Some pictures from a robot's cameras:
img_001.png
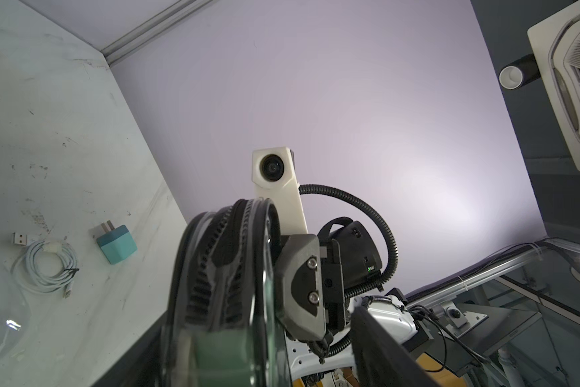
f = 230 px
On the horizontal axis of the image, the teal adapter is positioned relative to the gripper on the left.
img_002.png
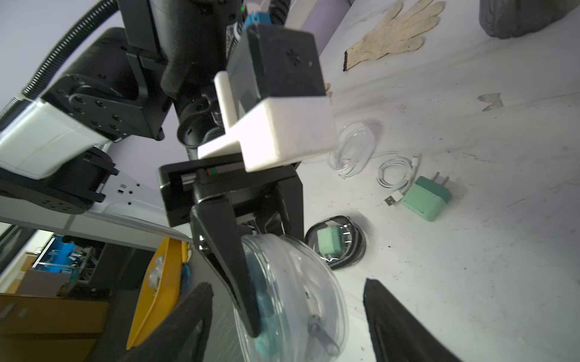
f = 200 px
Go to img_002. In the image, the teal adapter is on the right.
